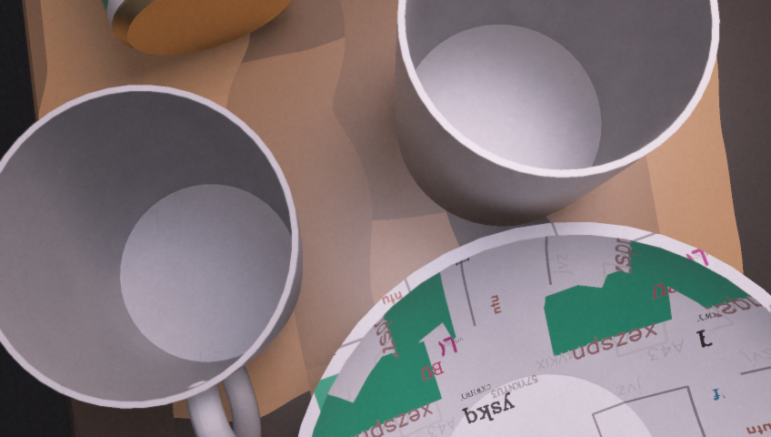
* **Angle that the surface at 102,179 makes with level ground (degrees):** 86
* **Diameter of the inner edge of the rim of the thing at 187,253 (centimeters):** 8.7
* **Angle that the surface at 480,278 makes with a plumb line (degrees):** 36
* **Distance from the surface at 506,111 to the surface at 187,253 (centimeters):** 14.2
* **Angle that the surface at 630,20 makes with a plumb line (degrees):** 1
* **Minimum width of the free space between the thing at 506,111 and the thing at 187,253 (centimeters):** 4.3
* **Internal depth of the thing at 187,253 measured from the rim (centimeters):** 10.9
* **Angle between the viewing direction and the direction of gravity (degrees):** 8
